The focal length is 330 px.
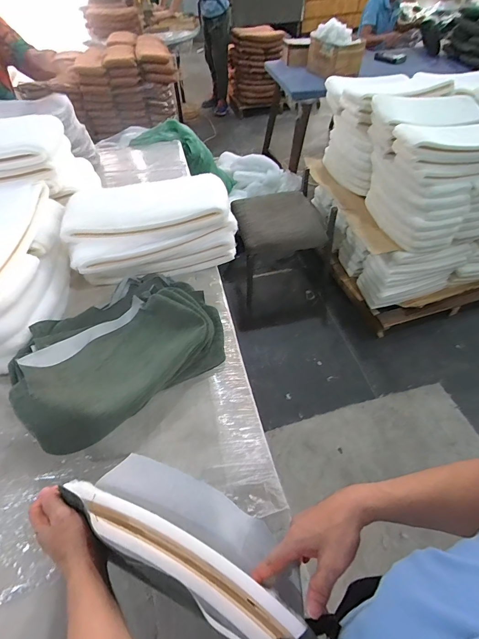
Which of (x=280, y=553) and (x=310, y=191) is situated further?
(x=310, y=191)

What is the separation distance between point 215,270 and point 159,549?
79.0 cm

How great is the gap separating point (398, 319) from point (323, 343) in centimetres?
40.2

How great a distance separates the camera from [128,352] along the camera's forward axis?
2.652 feet

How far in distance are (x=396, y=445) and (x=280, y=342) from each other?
0.73 meters

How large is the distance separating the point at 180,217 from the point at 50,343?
44.9 cm

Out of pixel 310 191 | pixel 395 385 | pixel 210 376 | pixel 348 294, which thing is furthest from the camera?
pixel 310 191

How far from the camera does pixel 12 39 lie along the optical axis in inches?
51.42

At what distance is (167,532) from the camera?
45.0 centimetres

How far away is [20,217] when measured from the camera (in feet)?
2.85

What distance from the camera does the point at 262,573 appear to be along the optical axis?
1.401 feet

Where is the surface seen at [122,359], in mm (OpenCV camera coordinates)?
(-285, 97, 792)

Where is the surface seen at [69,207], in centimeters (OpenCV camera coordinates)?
(-49.7, -32.7, 94.9)

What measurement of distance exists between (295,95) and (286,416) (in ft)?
6.87

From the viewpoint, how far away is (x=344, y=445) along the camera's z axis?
56.40 inches

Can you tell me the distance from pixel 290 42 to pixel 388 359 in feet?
7.33

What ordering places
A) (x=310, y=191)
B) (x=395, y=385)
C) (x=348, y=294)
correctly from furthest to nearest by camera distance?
(x=310, y=191), (x=348, y=294), (x=395, y=385)

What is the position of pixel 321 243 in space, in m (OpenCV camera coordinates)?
(0.417, -0.384, 1.653)

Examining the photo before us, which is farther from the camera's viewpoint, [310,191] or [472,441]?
[310,191]

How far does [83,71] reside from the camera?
2.18 metres

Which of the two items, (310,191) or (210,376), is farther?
(310,191)

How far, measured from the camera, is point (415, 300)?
1731 millimetres

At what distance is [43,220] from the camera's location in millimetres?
893
